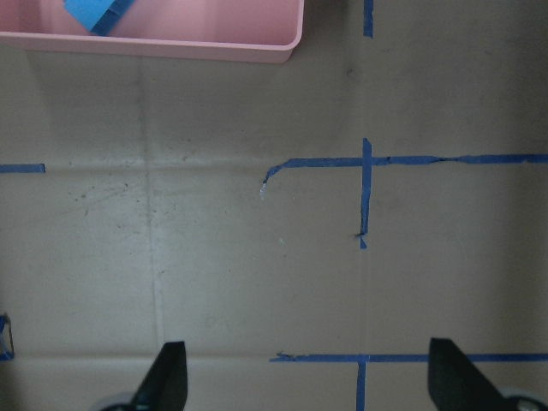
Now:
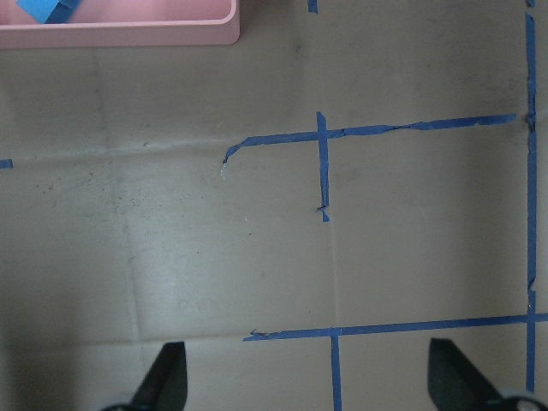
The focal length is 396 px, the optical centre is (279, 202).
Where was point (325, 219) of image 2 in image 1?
[363, 246]
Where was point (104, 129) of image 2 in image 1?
[143, 140]
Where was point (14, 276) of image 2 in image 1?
[40, 283]
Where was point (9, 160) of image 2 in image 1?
[42, 165]
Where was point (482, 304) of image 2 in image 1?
[512, 341]
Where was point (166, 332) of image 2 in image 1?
[191, 348]
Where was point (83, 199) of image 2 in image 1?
[116, 209]
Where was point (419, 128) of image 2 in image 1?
[465, 161]
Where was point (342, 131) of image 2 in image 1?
[388, 159]
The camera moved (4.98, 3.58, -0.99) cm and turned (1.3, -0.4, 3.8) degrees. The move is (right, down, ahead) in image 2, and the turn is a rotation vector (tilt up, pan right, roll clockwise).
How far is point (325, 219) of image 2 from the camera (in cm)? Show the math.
Match in image 1: (363, 246)
Lens distortion: small
Without the rotation = (363, 246) rotated by (-1.3, 0.4, -3.8) degrees = (369, 249)
Parallax in x = 369 − 325 = 44 px
Pixels from centre = 369 − 279 = 90 px
Depth = (focal length × move right − pixels from centre × move ahead) ÷ parallax = (396 × 4.98 − 90 × (-0.99)) ÷ 44 = (1972.08 − (-89.1)) ÷ 44 = 2061.18 ÷ 44 = 46.8 cm
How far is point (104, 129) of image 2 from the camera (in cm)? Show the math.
Match in image 1: (143, 140)
Lens distortion: small
Without the rotation = (143, 140) rotated by (-1.3, 0.4, -3.8) degrees = (143, 158)
Parallax in x = 143 − 104 = 39 px
Pixels from centre = 143 − 279 = -136 px
Depth = (focal length × move right − pixels from centre × move ahead) ÷ parallax = (396 × 4.98 − (-136) × (-0.99)) ÷ 39 = (1972.08 − 134.64) ÷ 39 = 1837.44 ÷ 39 = 47.1 cm
